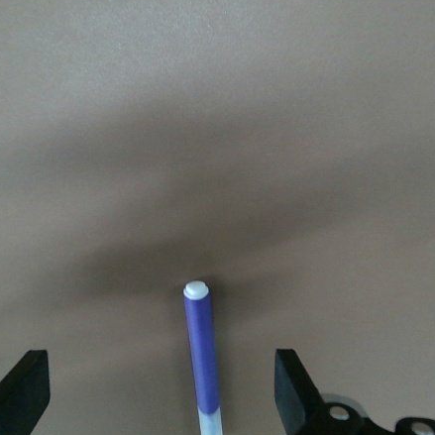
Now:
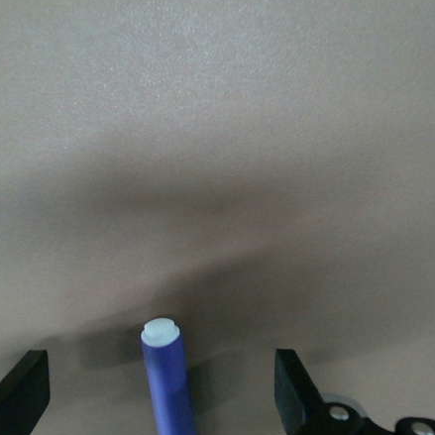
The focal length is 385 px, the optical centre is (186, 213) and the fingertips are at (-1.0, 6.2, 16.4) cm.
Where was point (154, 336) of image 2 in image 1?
[192, 293]
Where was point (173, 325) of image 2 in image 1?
[205, 286]
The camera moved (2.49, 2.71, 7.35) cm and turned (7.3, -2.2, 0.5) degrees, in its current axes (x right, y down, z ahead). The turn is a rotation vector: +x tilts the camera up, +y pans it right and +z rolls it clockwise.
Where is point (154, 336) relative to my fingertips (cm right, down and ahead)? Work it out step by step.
Match in image 1: (192, 293)
Lens distortion: small
Without the rotation = (192, 293) rotated by (-7.3, 2.2, -0.5) degrees = (208, 346)
Parallax in x = 208 - 154 = 54 px
Pixels from centre = 208 - 186 = 22 px
Depth = (focal length · move right - pixels from centre · move ahead) / parallax = (385 · 2.49 - 22 · 7.35) / 54 = (958.65 - 161.7) / 54 = 796.95 / 54 = 14.8 cm
Right of the camera = (x - centre x) · depth / focal length = (154 - 186) · 14.8 / 385 = -1.2 cm
Down from the camera = (y - centre y) · depth / focal length = (336 - 213) · 14.8 / 385 = 4.7 cm
Offset = (right, down, depth) - fingertips = (-1.2, 4.7, 14.8) - (-1.0, 6.2, 16.4) = (-0.2, -1.5, -1.6) cm
If I closed now, would that point be between the fingertips? maybe
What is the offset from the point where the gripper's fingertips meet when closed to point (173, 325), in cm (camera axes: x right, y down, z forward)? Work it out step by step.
Match in image 1: (205, 286)
Lens distortion: small
Without the rotation = (205, 286) rotated by (-7.3, 2.2, -0.5) degrees = (222, 338)
Parallax in x = 222 - 173 = 49 px
Pixels from centre = 222 - 186 = 36 px
Depth = (focal length · move right - pixels from centre · move ahead) / parallax = (385 · 2.49 - 36 · 7.35) / 49 = (958.65 - 264.6) / 49 = 694.05 / 49 = 14.2 cm
Right of the camera = (x - centre x) · depth / focal length = (173 - 186) · 14.2 / 385 = -0.5 cm
Down from the camera = (y - centre y) · depth / focal length = (325 - 213) · 14.2 / 385 = 4.1 cm
Offset = (right, down, depth) - fingertips = (-0.5, 4.1, 14.2) - (-1.0, 6.2, 16.4) = (0.5, -2.1, -2.2) cm
If I closed now, would that point be between the fingertips? no
